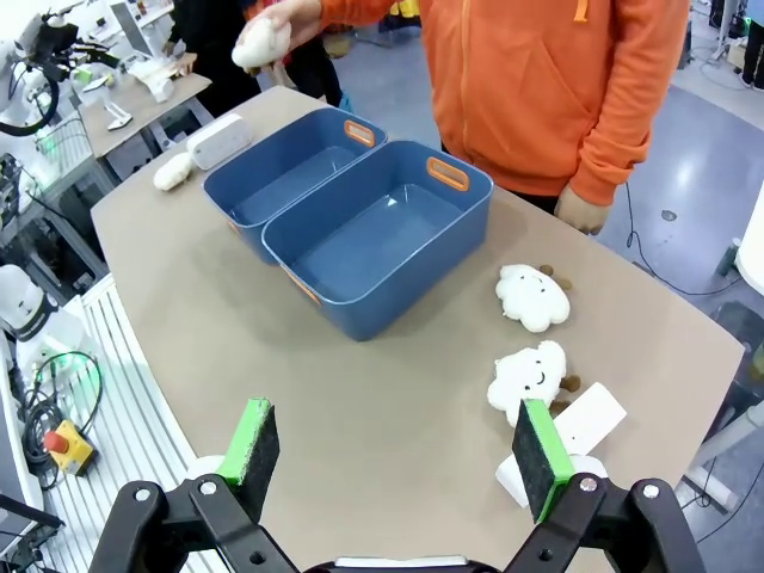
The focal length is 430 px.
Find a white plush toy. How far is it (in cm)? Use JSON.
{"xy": [534, 301], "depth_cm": 49.4}
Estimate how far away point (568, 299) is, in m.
0.53
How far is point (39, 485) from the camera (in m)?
0.60
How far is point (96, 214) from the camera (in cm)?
86.3
